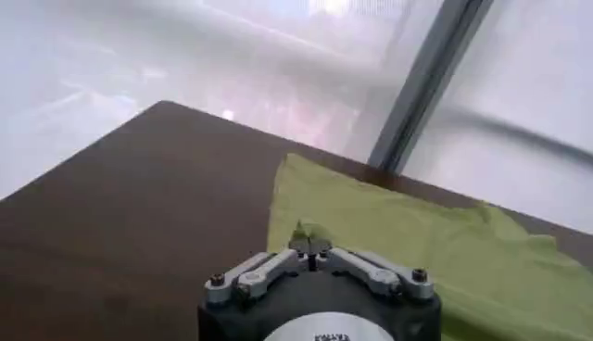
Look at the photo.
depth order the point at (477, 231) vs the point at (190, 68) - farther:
point at (190, 68)
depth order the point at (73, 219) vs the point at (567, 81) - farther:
point at (567, 81)
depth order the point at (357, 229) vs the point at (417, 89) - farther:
point at (417, 89)
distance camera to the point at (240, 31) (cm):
64.4
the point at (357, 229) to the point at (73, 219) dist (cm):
31.7
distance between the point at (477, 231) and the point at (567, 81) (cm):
49.7
